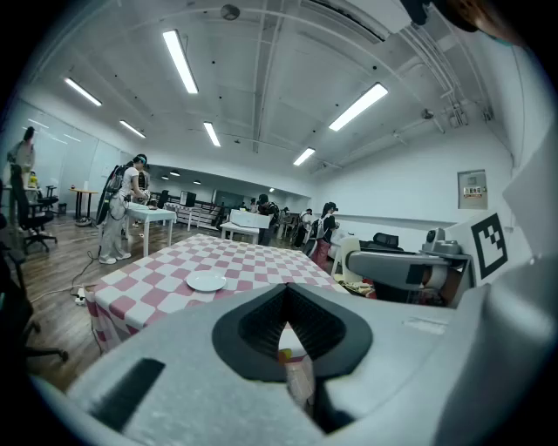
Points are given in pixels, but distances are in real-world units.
I'm wondering how far point (309, 252) is from point (208, 172). Round it. approx. 4.5 m
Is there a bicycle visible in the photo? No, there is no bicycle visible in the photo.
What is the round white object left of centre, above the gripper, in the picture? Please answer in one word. Plate
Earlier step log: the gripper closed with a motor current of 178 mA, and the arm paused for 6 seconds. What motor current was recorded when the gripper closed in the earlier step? 178 mA
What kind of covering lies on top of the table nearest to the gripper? A pink and white checked tablecloth lies on top of the table.
